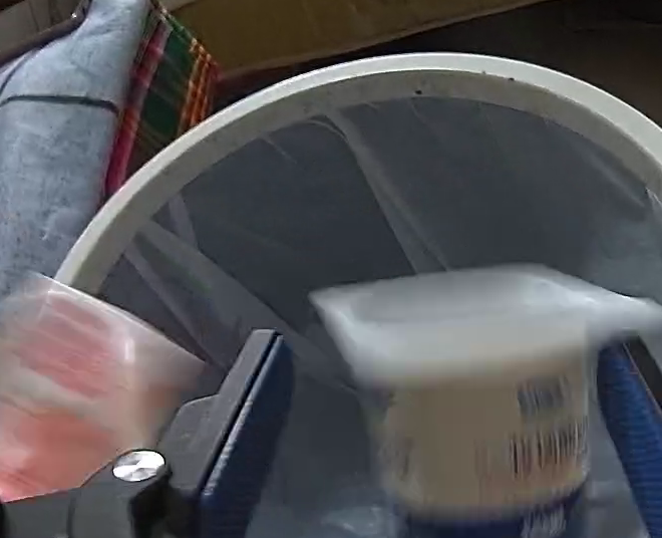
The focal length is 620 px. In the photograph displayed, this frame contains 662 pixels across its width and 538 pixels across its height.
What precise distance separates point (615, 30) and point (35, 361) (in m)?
1.050

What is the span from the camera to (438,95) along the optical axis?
0.772ft

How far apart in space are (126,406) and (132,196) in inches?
4.36

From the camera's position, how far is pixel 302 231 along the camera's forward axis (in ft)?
0.949

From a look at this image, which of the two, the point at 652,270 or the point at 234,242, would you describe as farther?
the point at 234,242

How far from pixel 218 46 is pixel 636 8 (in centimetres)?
68.0

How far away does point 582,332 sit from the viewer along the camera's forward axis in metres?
0.106

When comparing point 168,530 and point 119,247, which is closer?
point 168,530

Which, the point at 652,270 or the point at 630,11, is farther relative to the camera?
the point at 630,11

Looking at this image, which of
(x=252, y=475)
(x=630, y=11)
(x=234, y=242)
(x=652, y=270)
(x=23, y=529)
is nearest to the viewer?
(x=23, y=529)

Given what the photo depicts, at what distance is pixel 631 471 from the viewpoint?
9.2 centimetres

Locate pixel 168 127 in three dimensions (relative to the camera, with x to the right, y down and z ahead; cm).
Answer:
(-12.0, -9.8, 43.2)

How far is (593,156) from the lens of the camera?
19.9cm

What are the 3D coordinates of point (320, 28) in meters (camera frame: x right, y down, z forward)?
(-0.019, -0.294, 0.728)

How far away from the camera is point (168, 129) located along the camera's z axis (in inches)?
16.97

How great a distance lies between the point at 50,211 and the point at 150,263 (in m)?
0.067

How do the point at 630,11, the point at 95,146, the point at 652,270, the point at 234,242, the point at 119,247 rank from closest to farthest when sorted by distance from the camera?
the point at 652,270 → the point at 119,247 → the point at 234,242 → the point at 95,146 → the point at 630,11

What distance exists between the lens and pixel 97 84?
0.332 m

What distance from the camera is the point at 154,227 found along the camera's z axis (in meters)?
0.251

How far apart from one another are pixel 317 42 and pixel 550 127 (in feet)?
1.931

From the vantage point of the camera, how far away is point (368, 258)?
30.5 centimetres

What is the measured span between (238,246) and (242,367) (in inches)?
6.91

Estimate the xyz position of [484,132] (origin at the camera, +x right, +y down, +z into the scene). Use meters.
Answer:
(0.060, -0.053, 0.233)
